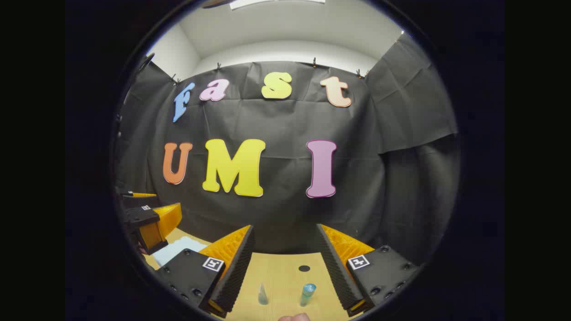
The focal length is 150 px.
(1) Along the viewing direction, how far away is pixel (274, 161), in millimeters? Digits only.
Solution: 706
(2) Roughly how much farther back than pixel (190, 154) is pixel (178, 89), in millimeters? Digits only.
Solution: 187
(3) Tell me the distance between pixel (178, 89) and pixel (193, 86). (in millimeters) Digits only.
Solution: 210
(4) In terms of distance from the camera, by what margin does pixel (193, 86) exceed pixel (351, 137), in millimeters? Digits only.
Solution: 194
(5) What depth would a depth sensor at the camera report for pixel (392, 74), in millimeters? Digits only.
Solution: 677
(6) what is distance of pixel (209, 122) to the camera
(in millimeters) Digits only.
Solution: 812
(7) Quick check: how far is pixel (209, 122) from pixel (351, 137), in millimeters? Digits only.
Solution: 866
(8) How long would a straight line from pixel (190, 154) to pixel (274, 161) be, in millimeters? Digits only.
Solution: 552
